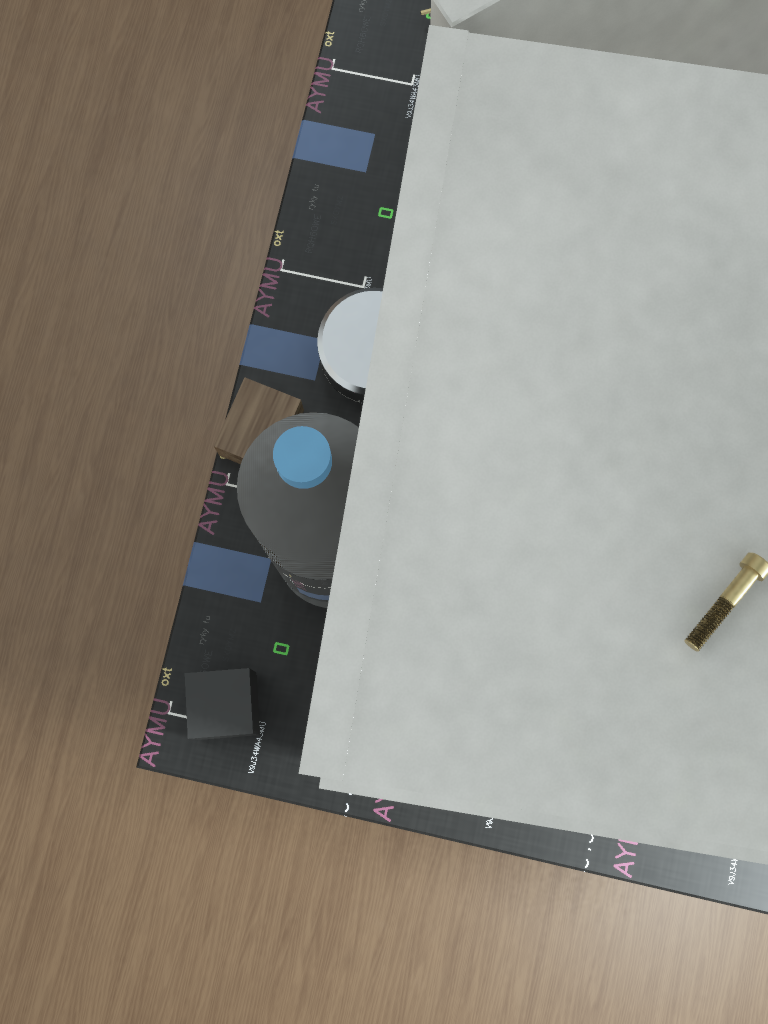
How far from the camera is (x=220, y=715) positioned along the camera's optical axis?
0.91 metres

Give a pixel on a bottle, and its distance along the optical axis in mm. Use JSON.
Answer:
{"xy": [299, 497], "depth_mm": 699}

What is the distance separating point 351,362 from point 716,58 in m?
0.40

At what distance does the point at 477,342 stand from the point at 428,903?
1.29 meters

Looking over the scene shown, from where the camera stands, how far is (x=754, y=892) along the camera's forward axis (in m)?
0.93

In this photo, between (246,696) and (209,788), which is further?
(209,788)

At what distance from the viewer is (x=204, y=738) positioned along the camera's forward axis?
36.66 inches

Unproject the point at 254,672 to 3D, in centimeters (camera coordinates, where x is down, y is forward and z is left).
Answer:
(11.7, 94.9, 9.5)

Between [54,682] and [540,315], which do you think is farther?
[54,682]

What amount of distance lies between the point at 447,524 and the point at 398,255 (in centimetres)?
9.6

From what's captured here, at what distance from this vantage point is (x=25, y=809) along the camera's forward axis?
5.391ft

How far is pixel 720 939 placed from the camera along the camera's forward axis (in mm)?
1598

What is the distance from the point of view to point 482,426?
436 millimetres

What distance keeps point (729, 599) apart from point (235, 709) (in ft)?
1.81

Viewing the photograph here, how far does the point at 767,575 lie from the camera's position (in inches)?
16.74

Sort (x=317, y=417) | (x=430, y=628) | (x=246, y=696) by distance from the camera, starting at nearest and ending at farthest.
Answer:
(x=430, y=628) < (x=317, y=417) < (x=246, y=696)

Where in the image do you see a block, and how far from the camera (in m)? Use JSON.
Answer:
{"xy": [222, 704], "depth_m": 0.913}

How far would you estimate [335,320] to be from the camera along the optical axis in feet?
3.21

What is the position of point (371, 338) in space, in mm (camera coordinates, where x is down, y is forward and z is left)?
(-130, 974, 9)
